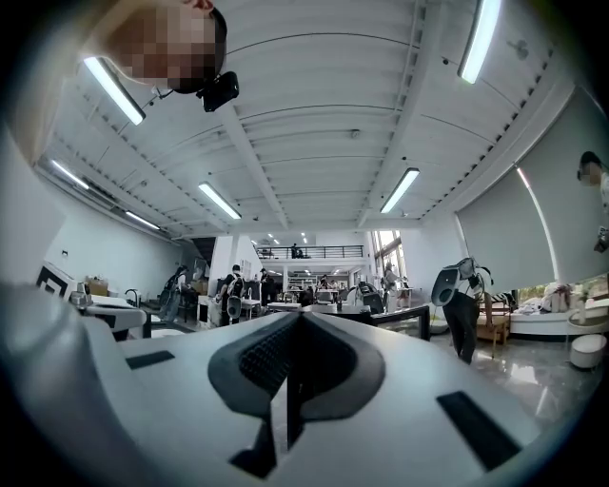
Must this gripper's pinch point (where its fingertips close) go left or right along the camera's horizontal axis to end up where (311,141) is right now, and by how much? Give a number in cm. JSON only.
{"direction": "right", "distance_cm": 12.0}

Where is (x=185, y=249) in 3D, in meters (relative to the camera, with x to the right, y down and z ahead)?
(-4.525, 0.297, 4.632)

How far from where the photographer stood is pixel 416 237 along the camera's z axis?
3515mm

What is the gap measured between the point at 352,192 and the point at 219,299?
150.36 inches

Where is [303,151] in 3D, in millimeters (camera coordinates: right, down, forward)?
(3, -1243, 1790)

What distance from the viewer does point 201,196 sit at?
2683mm

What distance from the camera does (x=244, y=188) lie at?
8.373ft

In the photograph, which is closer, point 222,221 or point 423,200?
point 423,200

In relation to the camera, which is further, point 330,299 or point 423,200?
point 330,299

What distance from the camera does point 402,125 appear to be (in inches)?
45.70

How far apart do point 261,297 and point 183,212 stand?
319.7 centimetres

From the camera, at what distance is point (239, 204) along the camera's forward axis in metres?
3.04

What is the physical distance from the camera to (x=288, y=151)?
179.4 centimetres

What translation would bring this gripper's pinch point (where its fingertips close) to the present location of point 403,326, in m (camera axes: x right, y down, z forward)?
(0.474, 0.339, 0.421)

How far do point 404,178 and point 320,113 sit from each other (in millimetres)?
1390

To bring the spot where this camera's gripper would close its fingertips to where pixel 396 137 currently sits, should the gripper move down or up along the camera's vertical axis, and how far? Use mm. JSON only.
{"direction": "up", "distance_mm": 1343}

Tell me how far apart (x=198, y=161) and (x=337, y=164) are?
2174 millimetres

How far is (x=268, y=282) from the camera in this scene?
3.93 metres

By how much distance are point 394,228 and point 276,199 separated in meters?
3.12

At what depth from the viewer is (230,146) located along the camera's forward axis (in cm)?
164.2

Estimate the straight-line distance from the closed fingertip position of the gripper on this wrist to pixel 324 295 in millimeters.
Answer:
4305

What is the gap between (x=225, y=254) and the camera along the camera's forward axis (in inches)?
167.93

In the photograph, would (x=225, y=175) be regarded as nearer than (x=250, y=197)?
Yes

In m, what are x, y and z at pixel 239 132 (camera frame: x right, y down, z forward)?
(-0.751, -1.295, 1.381)

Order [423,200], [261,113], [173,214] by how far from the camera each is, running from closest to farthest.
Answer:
1. [261,113]
2. [423,200]
3. [173,214]

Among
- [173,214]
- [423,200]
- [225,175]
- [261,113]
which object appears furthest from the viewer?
[173,214]

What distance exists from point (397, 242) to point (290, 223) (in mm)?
3456
